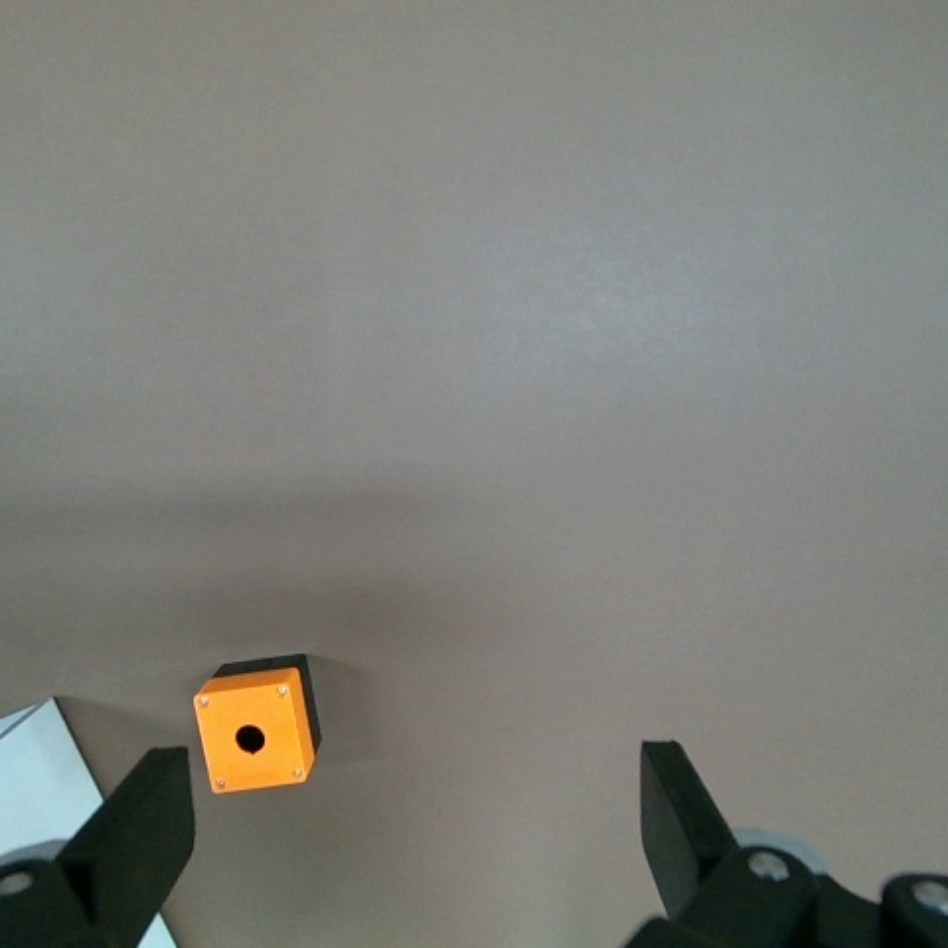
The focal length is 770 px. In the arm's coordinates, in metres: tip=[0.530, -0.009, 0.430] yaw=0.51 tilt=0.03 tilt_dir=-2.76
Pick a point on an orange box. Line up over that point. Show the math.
Orange box: pixel (253, 710)
Spot straight below the gripper: (465, 492)
Error right in the image ≈ -0.152 m
Error up in the image ≈ -0.150 m
Image right, in the arm's axes = (cos(yaw), sin(yaw)) = (cos(0.51), sin(0.51)) = (0.873, 0.488)
Image up, in the arm's axes = (-sin(yaw), cos(yaw)) = (-0.488, 0.873)
Move = error right × image right + error up × image up = -0.152 × (0.873, 0.488) + (-0.150) × (-0.488, 0.873) = (-0.059, -0.205) m
Target = tip + move = (0.530, -0.009) + (-0.059, -0.205) = (0.471, -0.214) m
Distance to move = √((-0.059)² + (-0.205)²) = 0.213 m
Already lined up (within 0.02 m)? 0.213 ≥ 0.02, so no
